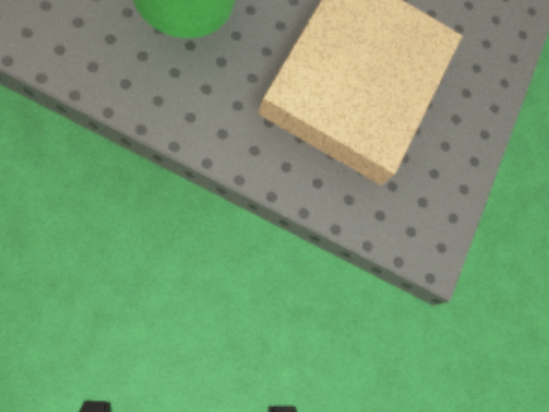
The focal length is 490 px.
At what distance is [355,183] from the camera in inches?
16.68

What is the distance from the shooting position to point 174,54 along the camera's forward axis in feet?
1.388

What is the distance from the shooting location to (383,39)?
44.4cm

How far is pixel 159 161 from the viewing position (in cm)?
40.9

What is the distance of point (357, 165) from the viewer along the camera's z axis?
419 millimetres

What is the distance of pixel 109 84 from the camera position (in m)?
0.401

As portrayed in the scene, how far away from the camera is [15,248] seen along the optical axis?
1.190 metres
